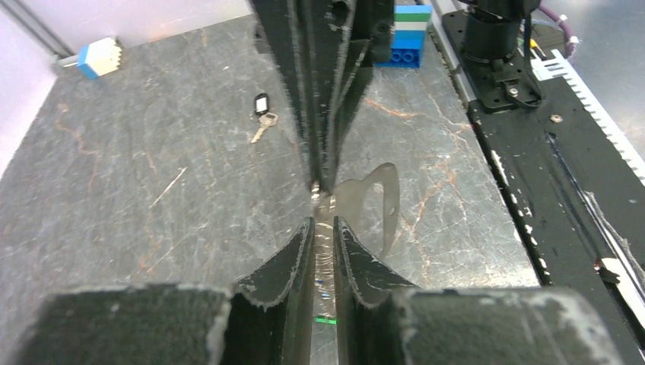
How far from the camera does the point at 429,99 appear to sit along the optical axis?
0.416 metres

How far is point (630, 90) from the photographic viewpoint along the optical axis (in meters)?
0.361

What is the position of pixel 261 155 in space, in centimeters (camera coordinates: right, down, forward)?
(-8.6, -3.6, 42.7)

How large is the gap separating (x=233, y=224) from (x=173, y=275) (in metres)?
0.084

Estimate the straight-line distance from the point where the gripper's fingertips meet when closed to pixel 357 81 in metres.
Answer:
0.083

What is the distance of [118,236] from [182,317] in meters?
0.454

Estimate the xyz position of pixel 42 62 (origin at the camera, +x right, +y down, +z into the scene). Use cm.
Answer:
(-57.0, -24.1, 65.1)

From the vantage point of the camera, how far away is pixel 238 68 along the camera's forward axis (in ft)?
1.763

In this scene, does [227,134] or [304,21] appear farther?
[227,134]

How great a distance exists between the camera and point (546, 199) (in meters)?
0.319

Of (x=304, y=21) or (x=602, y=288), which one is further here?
(x=602, y=288)

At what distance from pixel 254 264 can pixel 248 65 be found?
1.118ft

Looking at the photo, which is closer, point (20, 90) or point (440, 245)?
point (440, 245)

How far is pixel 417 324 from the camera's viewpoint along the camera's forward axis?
0.102ft

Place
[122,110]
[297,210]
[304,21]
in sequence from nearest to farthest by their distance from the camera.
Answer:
[304,21]
[297,210]
[122,110]

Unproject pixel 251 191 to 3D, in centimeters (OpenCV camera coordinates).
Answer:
(-9.3, 0.9, 40.1)

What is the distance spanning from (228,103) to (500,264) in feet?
1.363

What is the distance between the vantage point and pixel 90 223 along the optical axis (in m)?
0.430

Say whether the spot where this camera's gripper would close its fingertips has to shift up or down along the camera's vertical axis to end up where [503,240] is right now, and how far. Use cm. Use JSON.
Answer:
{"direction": "down", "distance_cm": 3.5}

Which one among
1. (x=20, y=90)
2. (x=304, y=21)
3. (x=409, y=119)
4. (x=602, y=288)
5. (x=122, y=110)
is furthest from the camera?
(x=20, y=90)

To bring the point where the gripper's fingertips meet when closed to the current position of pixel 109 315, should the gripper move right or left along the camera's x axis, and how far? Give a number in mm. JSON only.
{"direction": "left", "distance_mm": 19}

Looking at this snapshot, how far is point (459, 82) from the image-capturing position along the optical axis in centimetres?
42.4

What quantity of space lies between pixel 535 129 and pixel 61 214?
24.07 inches

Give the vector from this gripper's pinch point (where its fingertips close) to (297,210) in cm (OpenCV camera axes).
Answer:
(-3.3, 1.2, 22.3)

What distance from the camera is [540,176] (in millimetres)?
332

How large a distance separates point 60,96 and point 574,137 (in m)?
0.816

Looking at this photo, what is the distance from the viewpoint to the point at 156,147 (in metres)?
0.479
